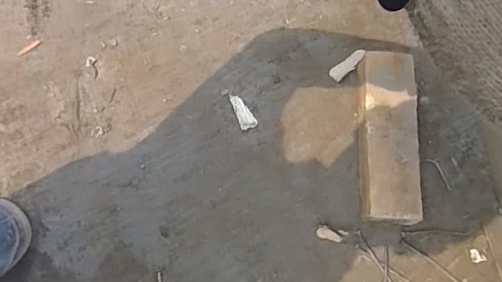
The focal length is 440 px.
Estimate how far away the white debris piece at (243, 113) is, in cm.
55.9
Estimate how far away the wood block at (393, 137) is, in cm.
53.5
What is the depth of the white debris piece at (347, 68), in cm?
58.9
